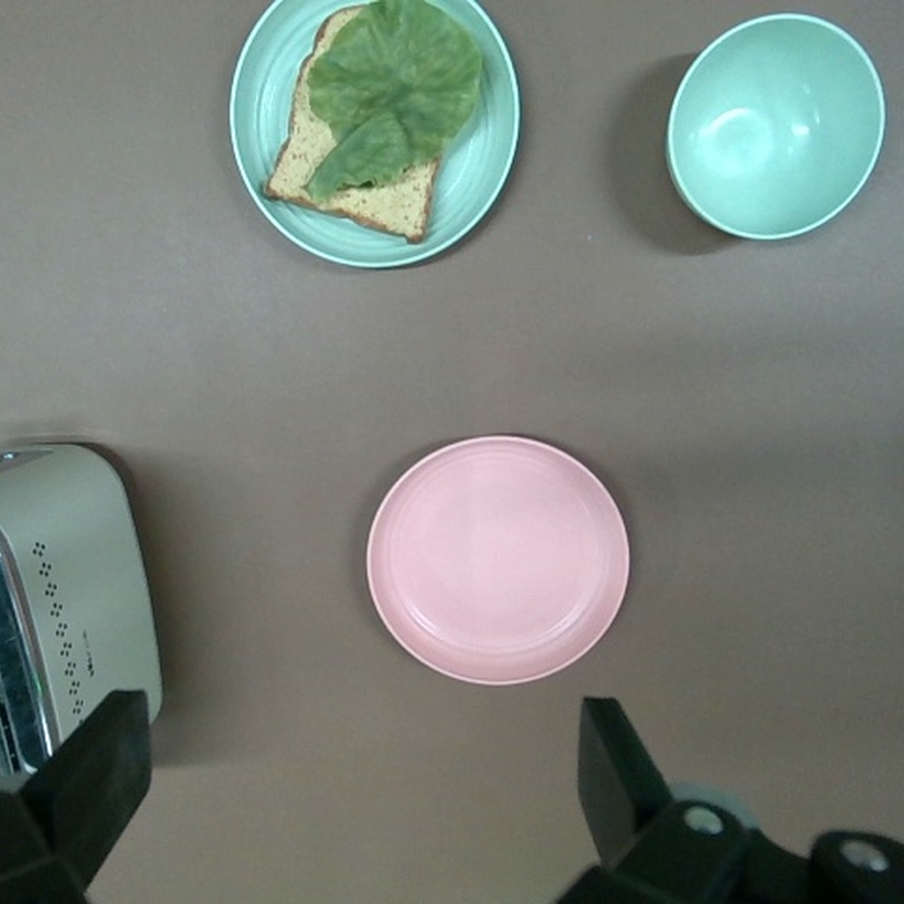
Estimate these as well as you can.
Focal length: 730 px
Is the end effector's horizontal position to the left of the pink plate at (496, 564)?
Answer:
yes
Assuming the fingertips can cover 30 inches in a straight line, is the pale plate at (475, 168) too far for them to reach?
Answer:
no
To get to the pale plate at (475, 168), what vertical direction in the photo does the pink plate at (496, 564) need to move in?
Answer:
up
